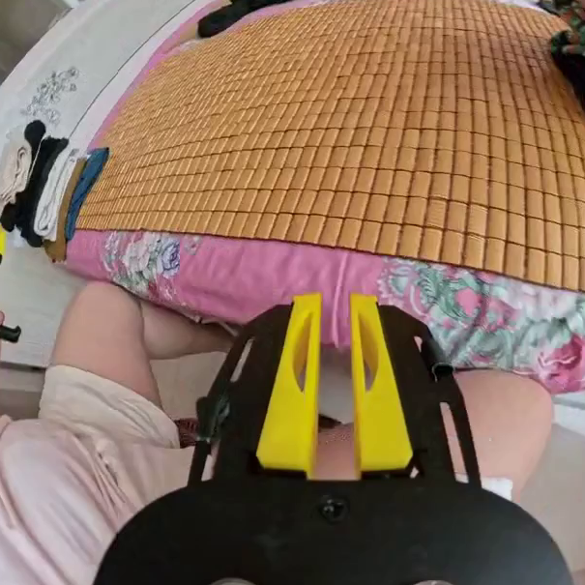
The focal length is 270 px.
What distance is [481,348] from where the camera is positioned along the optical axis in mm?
250

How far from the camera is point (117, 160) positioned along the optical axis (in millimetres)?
726

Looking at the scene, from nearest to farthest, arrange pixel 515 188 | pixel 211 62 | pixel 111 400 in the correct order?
1. pixel 515 188
2. pixel 111 400
3. pixel 211 62

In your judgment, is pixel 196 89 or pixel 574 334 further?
pixel 196 89

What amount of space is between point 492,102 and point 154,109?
37.41 inches

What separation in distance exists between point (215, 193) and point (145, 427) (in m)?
0.397

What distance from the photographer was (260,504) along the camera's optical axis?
0.046 m

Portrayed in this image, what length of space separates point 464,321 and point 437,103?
0.347m

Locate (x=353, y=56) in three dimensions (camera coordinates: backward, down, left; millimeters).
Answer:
(-442, -505, -109)

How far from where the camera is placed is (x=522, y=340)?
0.225 metres

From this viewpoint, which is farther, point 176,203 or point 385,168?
point 176,203

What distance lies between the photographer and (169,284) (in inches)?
18.43

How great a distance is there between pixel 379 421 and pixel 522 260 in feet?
0.995

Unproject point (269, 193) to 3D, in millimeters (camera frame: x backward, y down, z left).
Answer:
(-408, -152, 39)

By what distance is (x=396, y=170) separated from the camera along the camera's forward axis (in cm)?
33.4

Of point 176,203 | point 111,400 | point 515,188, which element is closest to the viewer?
point 515,188

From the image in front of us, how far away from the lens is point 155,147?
62.7 centimetres

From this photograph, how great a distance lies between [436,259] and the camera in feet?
0.933

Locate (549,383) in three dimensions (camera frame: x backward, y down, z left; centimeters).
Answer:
(-20.9, 10.6, -28.9)

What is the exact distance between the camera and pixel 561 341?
0.663 ft

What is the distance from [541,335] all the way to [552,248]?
107mm

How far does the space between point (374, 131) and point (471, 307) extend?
0.297 meters
